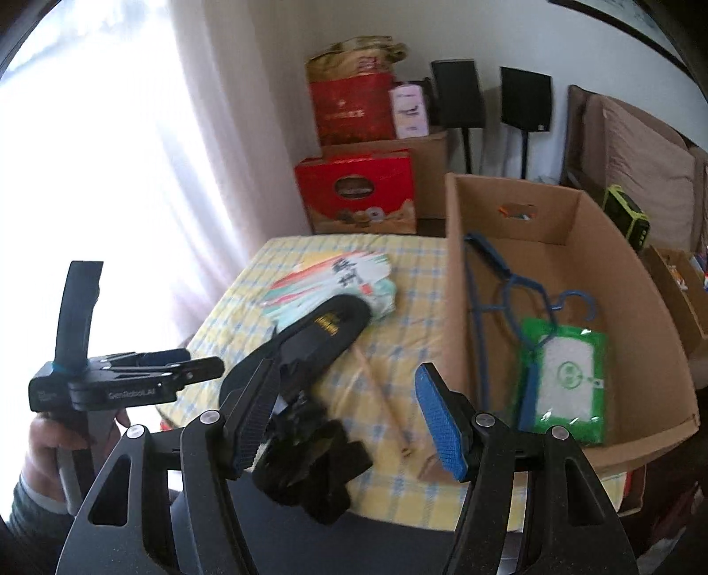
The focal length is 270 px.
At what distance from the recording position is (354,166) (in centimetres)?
66.5

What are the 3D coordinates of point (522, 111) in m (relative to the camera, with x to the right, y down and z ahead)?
(0.568, -0.589, 0.594)

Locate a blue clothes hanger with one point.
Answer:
(509, 287)

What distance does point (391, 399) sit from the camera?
25.6 centimetres

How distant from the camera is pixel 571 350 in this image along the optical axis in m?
0.218

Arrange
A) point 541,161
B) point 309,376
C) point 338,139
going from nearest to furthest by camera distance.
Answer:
point 309,376
point 338,139
point 541,161

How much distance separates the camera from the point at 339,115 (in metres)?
0.662

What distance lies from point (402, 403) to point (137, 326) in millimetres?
554

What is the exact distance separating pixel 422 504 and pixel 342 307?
0.792 ft

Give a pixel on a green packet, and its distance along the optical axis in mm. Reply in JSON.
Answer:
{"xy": [561, 380], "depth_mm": 201}

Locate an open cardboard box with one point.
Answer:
[638,317]

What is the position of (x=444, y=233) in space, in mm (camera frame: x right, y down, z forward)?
(282, -177, 746)

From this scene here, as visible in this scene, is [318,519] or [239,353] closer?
[318,519]

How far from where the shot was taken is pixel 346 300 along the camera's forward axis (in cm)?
34.6

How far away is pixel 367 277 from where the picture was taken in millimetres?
382

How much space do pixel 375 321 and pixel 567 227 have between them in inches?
14.31

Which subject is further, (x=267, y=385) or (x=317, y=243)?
(x=317, y=243)

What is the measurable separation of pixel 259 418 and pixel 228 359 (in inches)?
11.38

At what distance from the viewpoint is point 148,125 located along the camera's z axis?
328mm

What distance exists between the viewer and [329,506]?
0.176 meters
